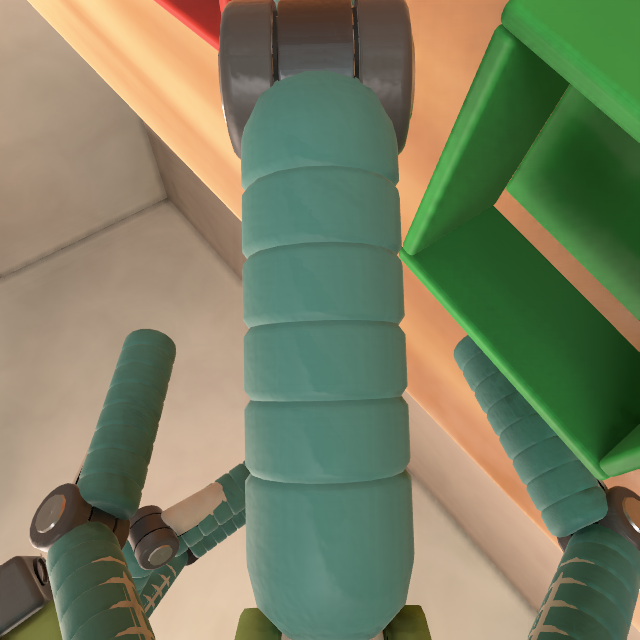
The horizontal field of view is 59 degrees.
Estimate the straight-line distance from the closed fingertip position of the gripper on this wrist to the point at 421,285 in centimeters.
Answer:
4.1

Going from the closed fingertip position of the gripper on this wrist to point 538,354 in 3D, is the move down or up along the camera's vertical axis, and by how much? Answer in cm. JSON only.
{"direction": "down", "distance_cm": 2.0}

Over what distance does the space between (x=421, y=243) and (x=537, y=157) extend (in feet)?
0.09

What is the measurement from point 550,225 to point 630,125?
0.06 m

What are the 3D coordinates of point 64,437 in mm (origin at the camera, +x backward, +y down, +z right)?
(-2694, 561, -1219)

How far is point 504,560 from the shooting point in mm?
2215

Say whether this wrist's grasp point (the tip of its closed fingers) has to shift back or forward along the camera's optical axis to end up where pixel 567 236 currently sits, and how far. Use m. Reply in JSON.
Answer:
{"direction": "back", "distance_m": 0.027}

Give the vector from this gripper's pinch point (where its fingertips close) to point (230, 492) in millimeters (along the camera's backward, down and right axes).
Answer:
(-62, 73, -32)

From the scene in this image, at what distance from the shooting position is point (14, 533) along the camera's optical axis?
7.996 ft

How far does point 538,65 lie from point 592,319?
0.155 ft

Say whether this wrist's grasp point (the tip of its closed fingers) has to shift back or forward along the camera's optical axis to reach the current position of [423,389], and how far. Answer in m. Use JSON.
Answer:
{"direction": "forward", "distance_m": 0.065}

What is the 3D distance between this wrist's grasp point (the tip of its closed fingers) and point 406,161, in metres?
0.03

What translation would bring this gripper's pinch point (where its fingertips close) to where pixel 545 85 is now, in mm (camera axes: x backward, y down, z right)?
(56, -17, 29)

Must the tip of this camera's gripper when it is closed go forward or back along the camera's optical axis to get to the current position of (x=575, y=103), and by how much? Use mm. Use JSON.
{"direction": "back", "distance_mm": 42}

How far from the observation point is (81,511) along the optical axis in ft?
0.38

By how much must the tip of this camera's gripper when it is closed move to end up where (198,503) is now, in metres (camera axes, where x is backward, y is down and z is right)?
(-0.059, 0.076, -0.043)

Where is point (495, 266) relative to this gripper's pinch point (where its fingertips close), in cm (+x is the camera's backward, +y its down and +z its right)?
(3.1, 0.4, 3.0)

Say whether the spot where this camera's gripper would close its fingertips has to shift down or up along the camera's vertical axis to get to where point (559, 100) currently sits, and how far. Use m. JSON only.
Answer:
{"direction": "up", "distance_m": 0.019}

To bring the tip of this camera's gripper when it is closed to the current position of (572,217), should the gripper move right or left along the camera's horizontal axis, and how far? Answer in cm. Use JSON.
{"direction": "right", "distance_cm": 4.4}

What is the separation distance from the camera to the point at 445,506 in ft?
7.99
